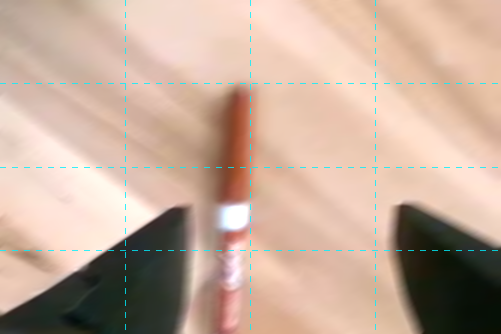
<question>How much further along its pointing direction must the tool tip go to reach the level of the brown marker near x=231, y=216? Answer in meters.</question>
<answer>0.082 m.</answer>
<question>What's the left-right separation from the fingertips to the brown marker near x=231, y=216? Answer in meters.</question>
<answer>Left: 0.019 m.</answer>
